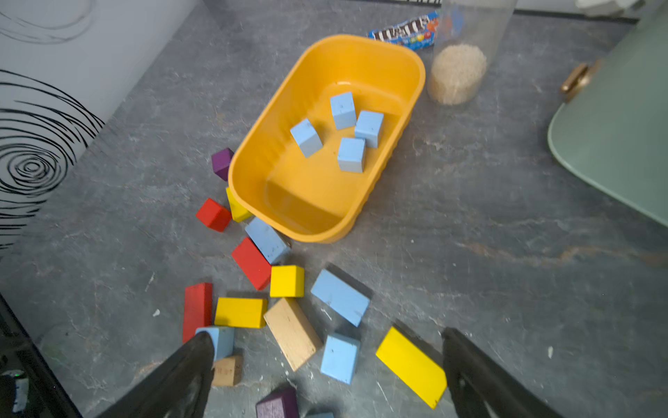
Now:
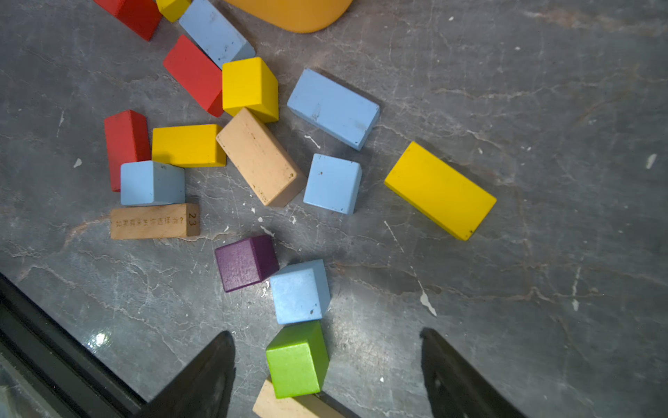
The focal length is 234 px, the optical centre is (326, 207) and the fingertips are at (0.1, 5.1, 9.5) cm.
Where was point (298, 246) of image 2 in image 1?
[314, 399]
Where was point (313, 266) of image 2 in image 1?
out of view
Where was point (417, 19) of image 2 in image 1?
[392, 239]
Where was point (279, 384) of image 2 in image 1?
out of view
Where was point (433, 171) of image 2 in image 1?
[407, 350]
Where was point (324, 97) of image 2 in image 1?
[335, 291]
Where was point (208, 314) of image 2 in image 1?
out of view
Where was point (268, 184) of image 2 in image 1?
[296, 354]
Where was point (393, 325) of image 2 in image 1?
out of view
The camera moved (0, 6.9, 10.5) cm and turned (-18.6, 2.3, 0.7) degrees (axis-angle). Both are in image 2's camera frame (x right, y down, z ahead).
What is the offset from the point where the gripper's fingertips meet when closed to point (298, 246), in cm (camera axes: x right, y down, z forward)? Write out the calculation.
Match in image 1: (314, 399)
Lens distortion: small, but non-square pixels can throw off triangulation
Estimated depth ≈ 17.8 cm
Right of the camera ≈ -2.1 cm
Down from the camera ≈ 2.8 cm
From the fingertips = (right, down, depth) - fingertips = (-2.1, 2.8, 17.8) - (0.1, 5.1, 9.5) = (-2.2, -2.3, 8.3) cm
Between the fingers? no
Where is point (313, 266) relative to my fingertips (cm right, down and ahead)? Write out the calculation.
Match in image 1: out of view, so can't triangulate
Estimated depth ≈ 14.8 cm
Right of the camera ≈ -0.9 cm
Down from the camera ≈ 3.5 cm
From the fingertips = (right, down, depth) - fingertips = (-0.9, 3.5, 14.8) - (0.1, 5.1, 9.5) = (-1.0, -1.6, 5.3) cm
Between the fingers? no
